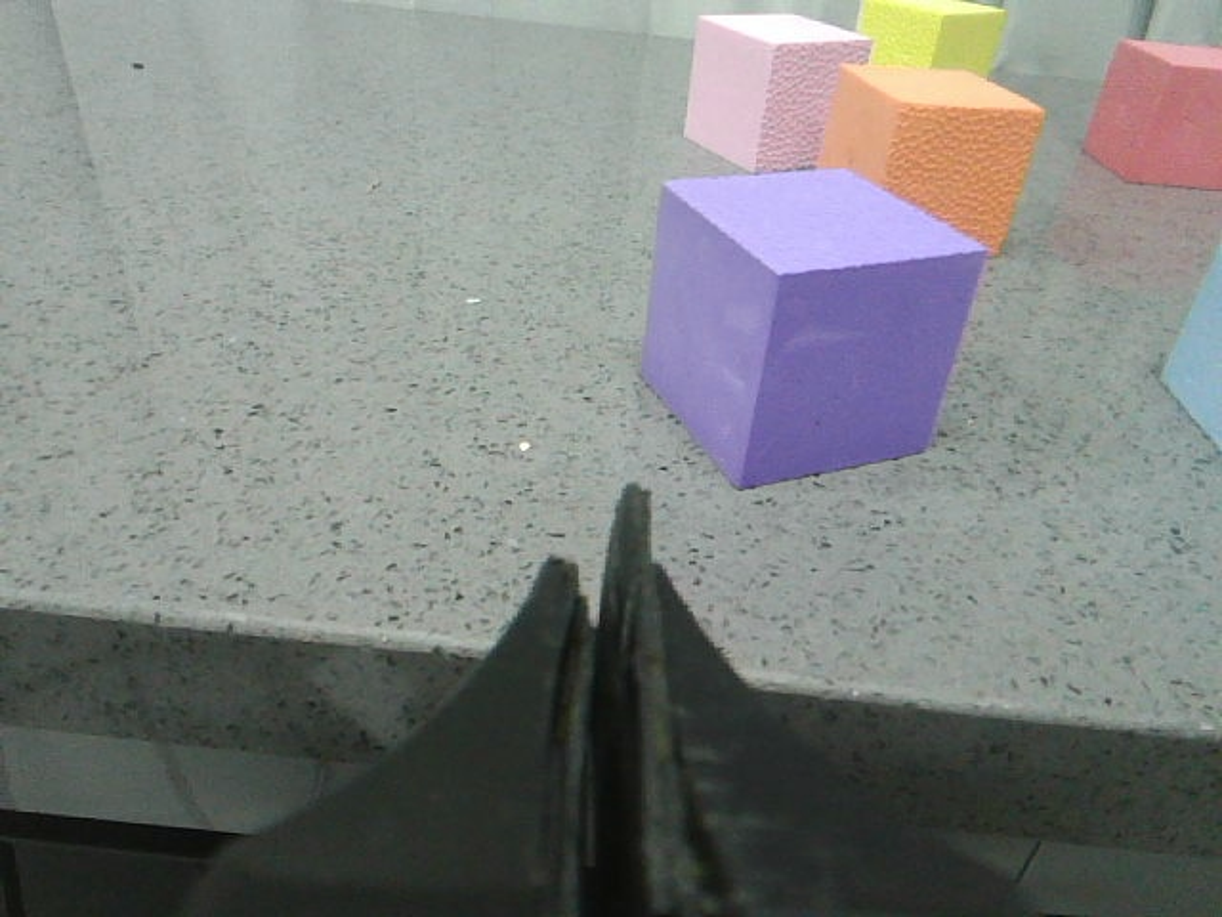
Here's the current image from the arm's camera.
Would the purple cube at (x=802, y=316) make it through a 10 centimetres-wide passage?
Yes.
